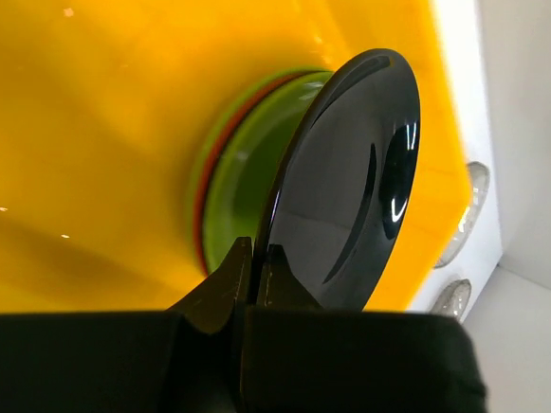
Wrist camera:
I'd like to know the distance between pixel <340, 249> and pixel <392, 300>. I need it in millimeters.
around 155mm
Which is nearer to us in this shot, pixel <340, 249> or pixel <408, 221>?
pixel <340, 249>
which of pixel <392, 300> and pixel <334, 116> does the camera see from farther away
pixel <392, 300>
What's the camera's distance to pixel <314, 369> in millimeters?
around 31mm
Given pixel <445, 98> and pixel <260, 121>, return the one farther from the camera.
pixel <445, 98>
Say how far pixel <445, 98> is from pixel <260, 121>. I need it in millimeters.
around 132mm
Say how far pixel <334, 116> is from pixel <314, 369>. I need it in millimeters.
around 139mm
